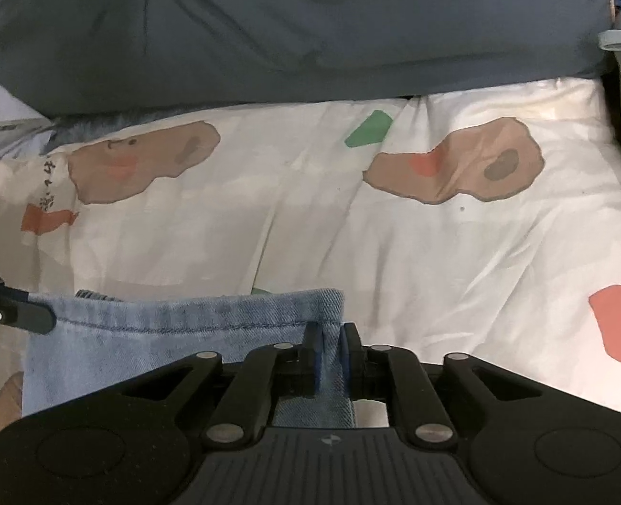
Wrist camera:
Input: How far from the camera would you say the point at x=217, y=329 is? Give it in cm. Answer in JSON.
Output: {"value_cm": 15.4}
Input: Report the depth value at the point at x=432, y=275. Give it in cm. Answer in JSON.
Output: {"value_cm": 23.5}
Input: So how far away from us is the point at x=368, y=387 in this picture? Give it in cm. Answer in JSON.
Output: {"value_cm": 9.5}
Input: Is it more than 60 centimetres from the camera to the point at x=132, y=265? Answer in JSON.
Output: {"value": false}
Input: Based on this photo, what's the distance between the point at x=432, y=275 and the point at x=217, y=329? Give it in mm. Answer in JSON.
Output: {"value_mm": 151}
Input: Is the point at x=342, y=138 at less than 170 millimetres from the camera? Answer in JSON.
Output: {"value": false}
